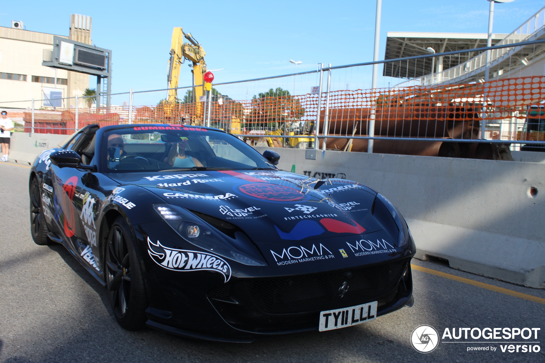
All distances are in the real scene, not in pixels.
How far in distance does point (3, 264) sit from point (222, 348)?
2.66m

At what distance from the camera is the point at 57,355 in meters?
2.33

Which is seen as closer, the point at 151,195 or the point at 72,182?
the point at 151,195

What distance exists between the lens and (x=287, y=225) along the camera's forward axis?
2.47 m

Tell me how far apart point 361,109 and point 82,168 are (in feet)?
14.1

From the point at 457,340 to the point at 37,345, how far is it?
251 centimetres

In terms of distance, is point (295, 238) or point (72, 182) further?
point (72, 182)

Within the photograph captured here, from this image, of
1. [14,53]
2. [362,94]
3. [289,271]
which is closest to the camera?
[289,271]

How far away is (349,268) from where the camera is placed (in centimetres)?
230

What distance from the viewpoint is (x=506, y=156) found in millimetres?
6668

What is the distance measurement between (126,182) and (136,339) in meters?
1.04

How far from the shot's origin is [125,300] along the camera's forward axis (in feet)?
8.54

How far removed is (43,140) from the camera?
14734mm

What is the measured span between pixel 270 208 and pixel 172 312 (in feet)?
2.65

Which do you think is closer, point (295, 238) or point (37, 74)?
point (295, 238)

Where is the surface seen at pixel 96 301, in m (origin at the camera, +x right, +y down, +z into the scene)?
(-1.27, 0.87, 3.12)

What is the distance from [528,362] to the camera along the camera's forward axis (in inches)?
96.8

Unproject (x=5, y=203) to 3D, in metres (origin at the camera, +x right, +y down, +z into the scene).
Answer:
(-4.34, 0.36, 7.05)

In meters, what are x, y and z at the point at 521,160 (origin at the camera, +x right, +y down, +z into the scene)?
(6.30, -0.54, 10.97)

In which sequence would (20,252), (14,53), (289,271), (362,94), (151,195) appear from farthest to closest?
(14,53), (362,94), (20,252), (151,195), (289,271)

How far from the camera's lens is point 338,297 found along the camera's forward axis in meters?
2.30

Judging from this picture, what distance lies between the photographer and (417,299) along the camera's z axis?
3402 mm

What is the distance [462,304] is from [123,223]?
2.57 meters
